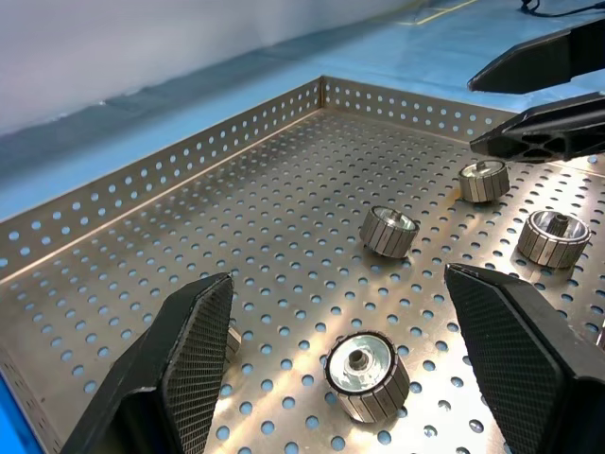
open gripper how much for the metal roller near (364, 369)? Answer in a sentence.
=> A grasp on the metal roller near (364, 369) requires a jaw opening of about 3.2 centimetres.
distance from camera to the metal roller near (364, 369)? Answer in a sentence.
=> The metal roller near (364, 369) lies at roughly 17.2 centimetres from the camera.
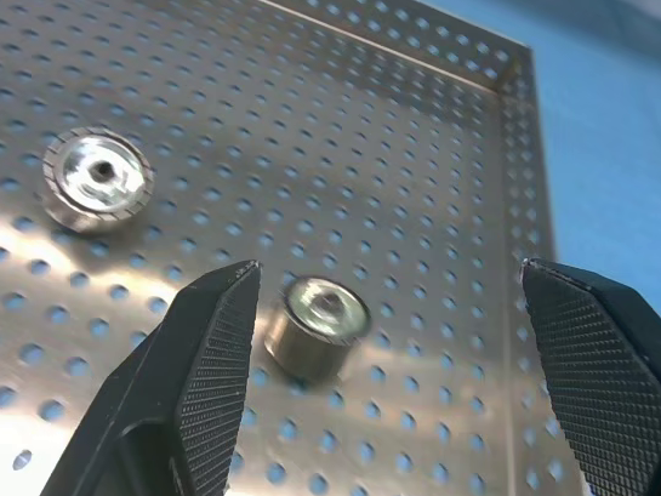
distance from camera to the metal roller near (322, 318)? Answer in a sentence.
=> The metal roller near (322, 318) lies at roughly 18.7 centimetres from the camera.
